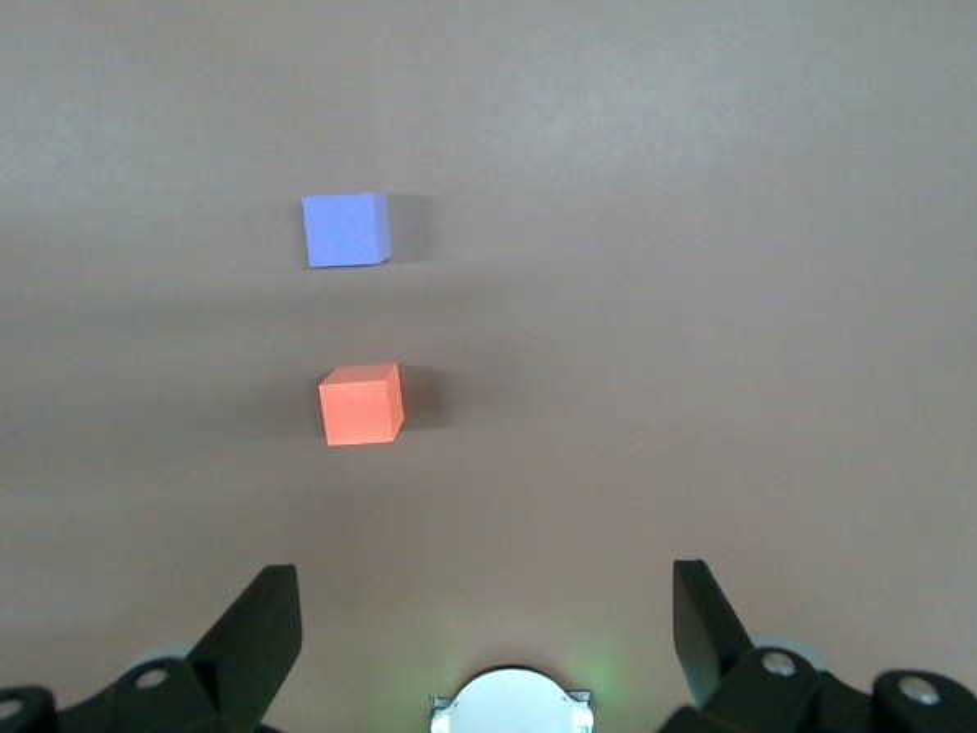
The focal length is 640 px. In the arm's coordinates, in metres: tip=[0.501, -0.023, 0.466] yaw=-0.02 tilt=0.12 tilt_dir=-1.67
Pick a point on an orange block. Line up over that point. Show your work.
Orange block: at (363, 405)
Where the gripper would land: (516, 292)
Gap right in the image ≈ -0.142 m
Gap up in the image ≈ -0.097 m
Image right, in the arm's axes = (cos(yaw), sin(yaw)) = (cos(-0.02), sin(-0.02)) = (1.000, -0.020)
Image up, in the arm's axes = (-sin(yaw), cos(yaw)) = (0.020, 1.000)
Move = gap right × image right + gap up × image up = -0.142 × (1.000, -0.020) + (-0.097) × (0.020, 1.000) = (-0.144, -0.094) m
Target = tip + move = (0.501, -0.023) + (-0.144, -0.094) = (0.357, -0.117) m
Distance to move = √((-0.144)² + (-0.094)²) = 0.172 m
Lined up to begin with (within 0.02 m)? 0.172 ≥ 0.02, so no
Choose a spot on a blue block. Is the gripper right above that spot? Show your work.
Blue block: at (348, 228)
Where the gripper would land: (516, 292)
Gap right in the image ≈ -0.144 m
Gap up in the image ≈ 0.066 m
Image right, in the arm's axes = (cos(yaw), sin(yaw)) = (cos(-0.02), sin(-0.02)) = (1.000, -0.020)
Image up, in the arm's axes = (-sin(yaw), cos(yaw)) = (0.020, 1.000)
Move = gap right × image right + gap up × image up = -0.144 × (1.000, -0.020) + 0.066 × (0.020, 1.000) = (-0.143, 0.069) m
Target = tip + move = (0.501, -0.023) + (-0.143, 0.069) = (0.358, 0.046) m
Distance to move = √((-0.143)² + 0.069²) = 0.159 m
Lined up (within 0.02 m)? 0.159 ≥ 0.02, so no
